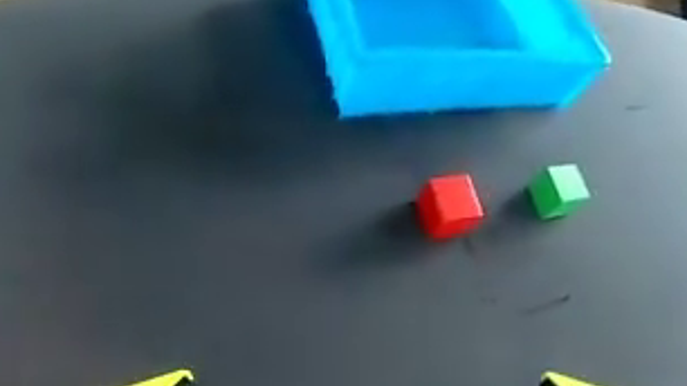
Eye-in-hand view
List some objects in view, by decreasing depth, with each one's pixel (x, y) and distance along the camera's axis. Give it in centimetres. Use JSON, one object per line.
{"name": "green cube", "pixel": [557, 191], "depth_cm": 31.7}
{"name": "red cube", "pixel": [447, 205], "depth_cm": 28.9}

